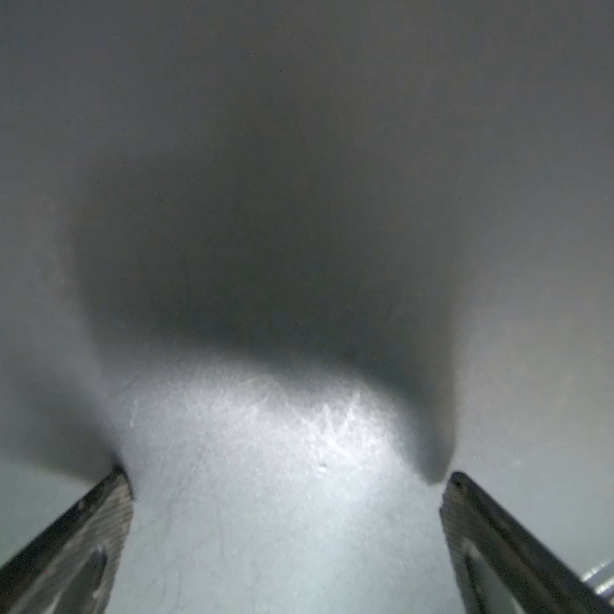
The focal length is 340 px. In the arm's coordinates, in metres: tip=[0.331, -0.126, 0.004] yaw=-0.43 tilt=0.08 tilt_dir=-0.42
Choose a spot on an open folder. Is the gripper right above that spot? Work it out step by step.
Open folder: at (292, 213)
Spot straight below the gripper: (288, 495)
Gap right in the image ~ 0.001 m
Gap up in the image ~ 0.073 m
Image right, in the arm's axes = (cos(yaw), sin(yaw)) = (cos(-0.43), sin(-0.43)) = (0.909, -0.417)
Image up, in the arm's axes = (-sin(yaw), cos(yaw)) = (0.417, 0.909)
Move = gap right * image right + gap up * image up = 0.001 * (0.909, -0.417) + 0.073 * (0.417, 0.909) = (0.031, 0.066) m
Target = tip + move = (0.331, -0.126) + (0.031, 0.066) = (0.362, -0.060) m
Length of the move = sqrt(0.031**2 + 0.066**2) = 0.073 m
Lined up (within 0.02 m)? 0.073 >= 0.02, so no
